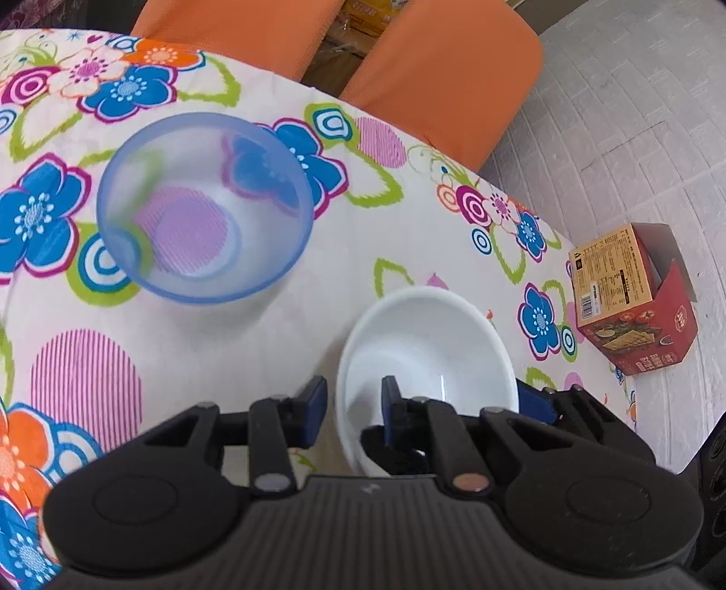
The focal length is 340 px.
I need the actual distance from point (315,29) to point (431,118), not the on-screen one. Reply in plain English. The distance of point (315,29) from point (431,118) is about 13.0 in.
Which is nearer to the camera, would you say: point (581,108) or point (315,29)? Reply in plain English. For point (581,108) versus point (315,29), closer to the camera is point (315,29).
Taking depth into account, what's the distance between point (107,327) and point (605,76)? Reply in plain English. The direct distance between point (107,327) and point (605,76) works out to 41.1 in.
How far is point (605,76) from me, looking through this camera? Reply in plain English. Point (605,76) is at a depth of 22.6 in.
